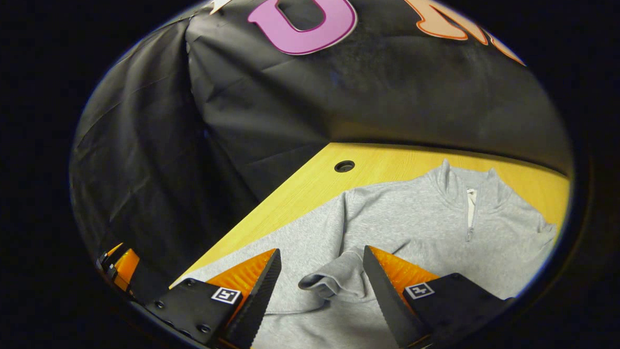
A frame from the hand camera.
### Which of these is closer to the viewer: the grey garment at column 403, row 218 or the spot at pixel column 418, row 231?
the spot at pixel column 418, row 231

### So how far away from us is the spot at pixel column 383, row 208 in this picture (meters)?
0.270 meters

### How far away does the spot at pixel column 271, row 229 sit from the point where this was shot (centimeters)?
32.4 centimeters

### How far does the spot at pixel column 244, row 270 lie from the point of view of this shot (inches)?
3.8 inches

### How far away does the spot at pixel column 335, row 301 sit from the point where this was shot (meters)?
0.147 meters

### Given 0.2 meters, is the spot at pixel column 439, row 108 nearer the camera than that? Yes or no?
no

